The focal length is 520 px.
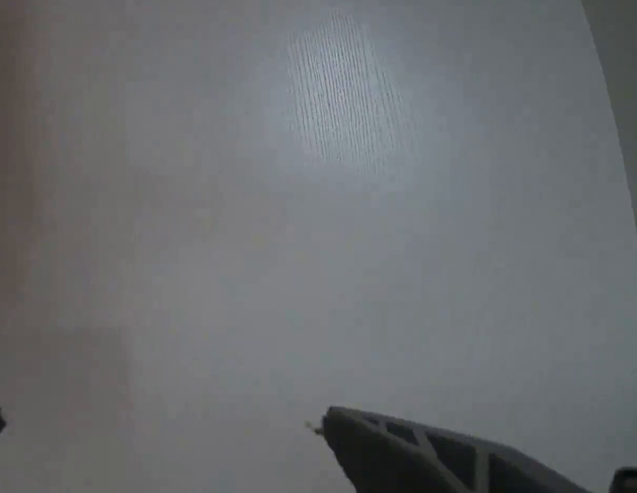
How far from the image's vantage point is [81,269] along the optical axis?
515mm

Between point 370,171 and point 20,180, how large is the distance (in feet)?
1.252

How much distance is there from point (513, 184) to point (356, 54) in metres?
0.182

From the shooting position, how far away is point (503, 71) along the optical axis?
48.6cm

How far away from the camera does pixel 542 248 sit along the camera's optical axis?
47.5 centimetres

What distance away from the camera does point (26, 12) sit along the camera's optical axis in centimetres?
53.7

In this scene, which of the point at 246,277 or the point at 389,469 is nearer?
the point at 389,469

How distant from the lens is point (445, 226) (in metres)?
0.484

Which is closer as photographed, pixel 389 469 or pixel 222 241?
pixel 389 469

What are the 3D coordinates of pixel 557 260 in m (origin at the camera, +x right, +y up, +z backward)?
(0.205, -0.011, -0.474)

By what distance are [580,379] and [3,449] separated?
59.8cm

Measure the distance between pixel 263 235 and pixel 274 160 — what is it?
2.89 inches

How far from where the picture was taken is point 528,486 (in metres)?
0.079

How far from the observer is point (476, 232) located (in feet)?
1.579

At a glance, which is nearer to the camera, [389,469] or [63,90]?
[389,469]

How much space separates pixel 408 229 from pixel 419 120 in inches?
3.85

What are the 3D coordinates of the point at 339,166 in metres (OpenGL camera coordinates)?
(0.022, 0.075, -0.495)

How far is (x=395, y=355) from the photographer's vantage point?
18.96 inches

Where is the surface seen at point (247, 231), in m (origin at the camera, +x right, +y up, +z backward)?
(-0.064, 0.015, -0.500)

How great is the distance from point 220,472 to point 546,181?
400mm

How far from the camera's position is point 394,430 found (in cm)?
10.1
